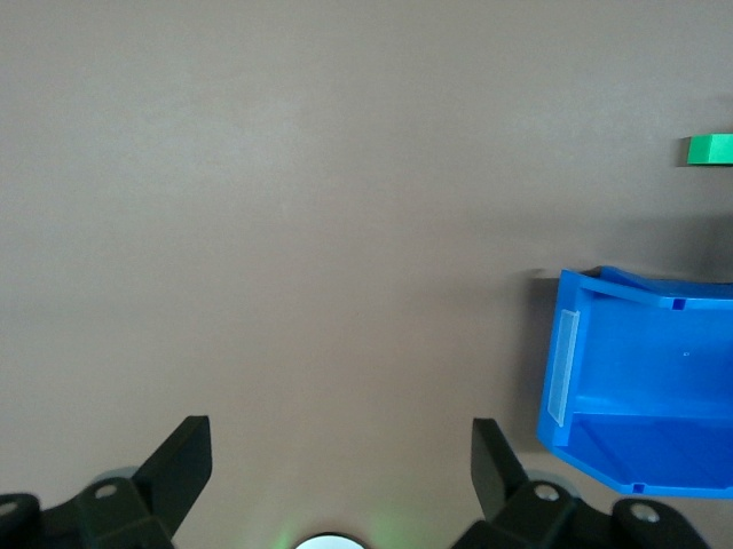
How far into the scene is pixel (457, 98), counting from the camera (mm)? 548 mm.
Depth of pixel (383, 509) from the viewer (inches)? 26.9 in.
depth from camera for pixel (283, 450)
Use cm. 66.3 cm.
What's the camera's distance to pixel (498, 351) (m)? 0.621 m.
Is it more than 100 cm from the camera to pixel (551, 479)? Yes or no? No.
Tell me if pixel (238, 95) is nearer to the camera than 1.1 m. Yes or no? Yes.
